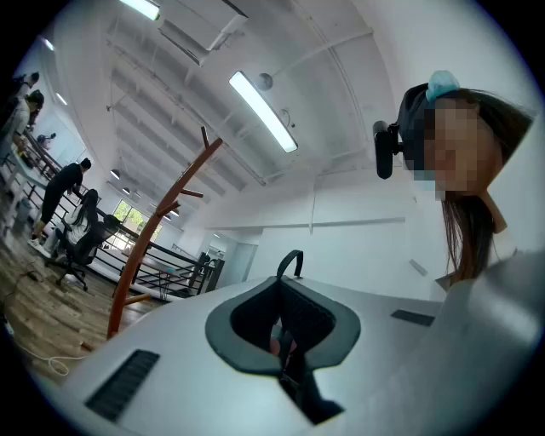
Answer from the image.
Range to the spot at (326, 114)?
I'd say 1.48 m.
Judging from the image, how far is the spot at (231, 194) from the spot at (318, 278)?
3.83 m
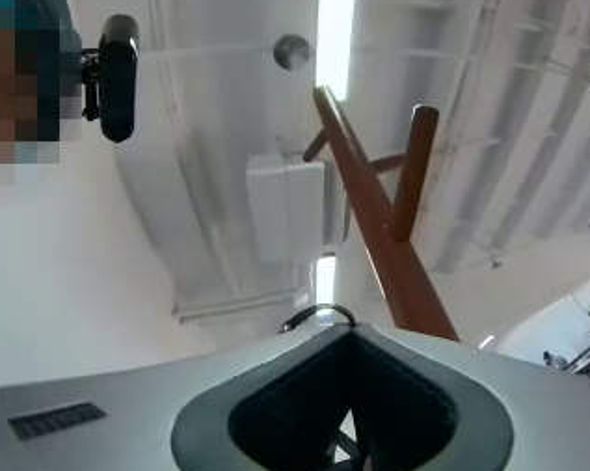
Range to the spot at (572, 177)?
I'd say 3.21 m.
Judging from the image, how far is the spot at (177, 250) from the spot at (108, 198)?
0.93 m
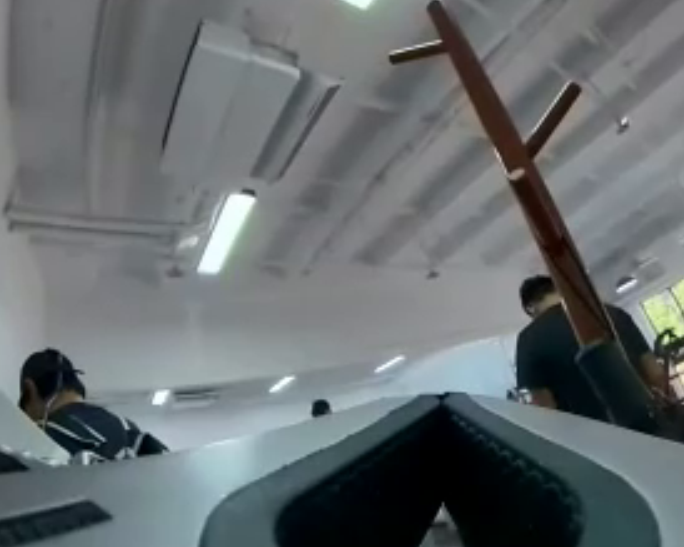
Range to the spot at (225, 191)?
I'd say 2.37 m.
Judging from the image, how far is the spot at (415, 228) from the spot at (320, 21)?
3.01 m
